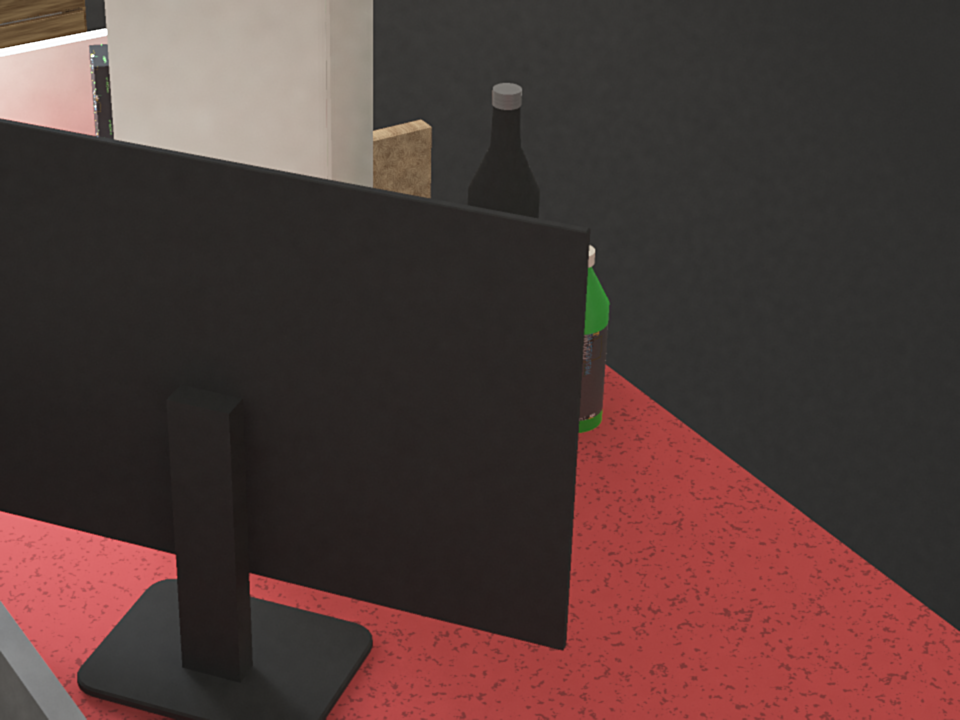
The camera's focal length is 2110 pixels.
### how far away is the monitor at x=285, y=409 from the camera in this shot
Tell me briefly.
Depth: 1.67 m.

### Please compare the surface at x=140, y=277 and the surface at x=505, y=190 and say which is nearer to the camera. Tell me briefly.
Closer: the surface at x=140, y=277

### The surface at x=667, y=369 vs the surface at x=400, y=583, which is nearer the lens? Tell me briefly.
The surface at x=400, y=583 is the nearer one.

